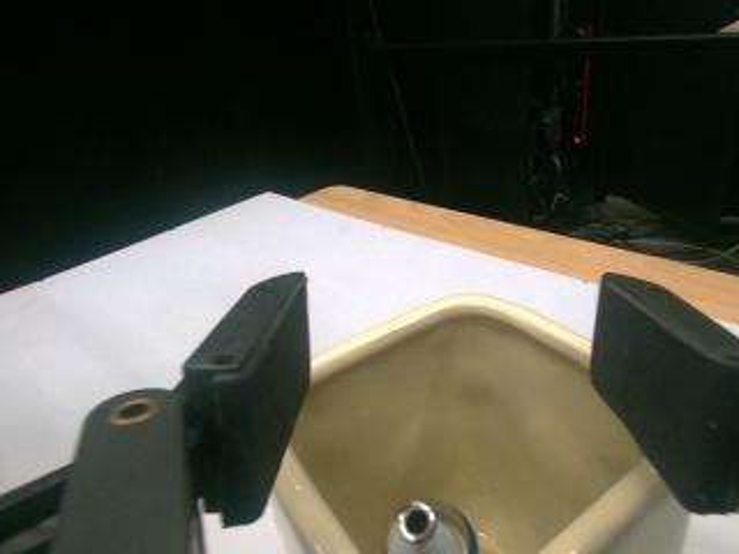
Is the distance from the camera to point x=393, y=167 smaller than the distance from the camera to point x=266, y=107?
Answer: No
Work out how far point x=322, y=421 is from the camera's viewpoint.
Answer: 0.14 m
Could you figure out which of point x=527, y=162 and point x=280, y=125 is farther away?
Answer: Point x=527, y=162
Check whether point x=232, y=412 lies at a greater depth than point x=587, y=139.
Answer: No
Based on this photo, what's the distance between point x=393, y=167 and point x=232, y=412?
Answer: 1.52 m
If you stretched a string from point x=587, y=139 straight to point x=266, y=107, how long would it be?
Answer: 1.30 m
